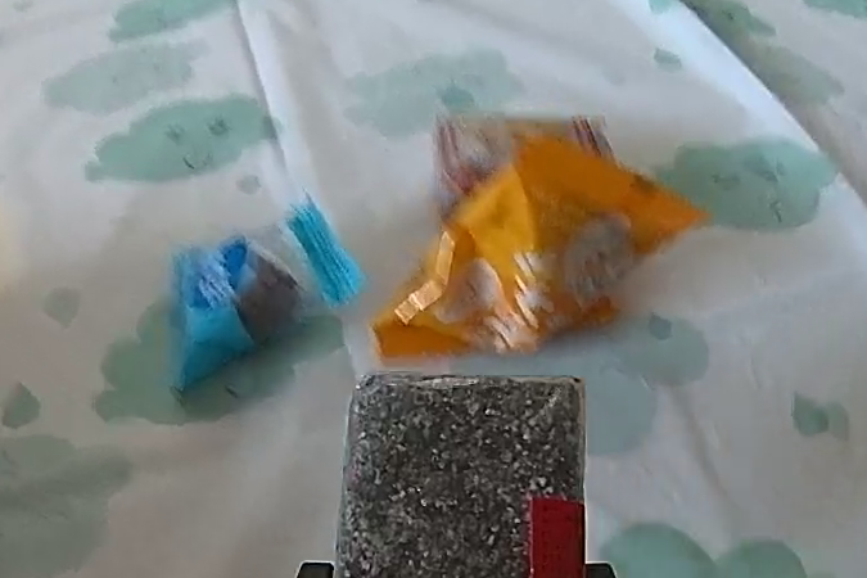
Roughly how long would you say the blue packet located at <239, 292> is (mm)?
47 mm

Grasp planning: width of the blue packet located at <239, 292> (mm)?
28 mm

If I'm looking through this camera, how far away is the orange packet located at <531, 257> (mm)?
180 mm

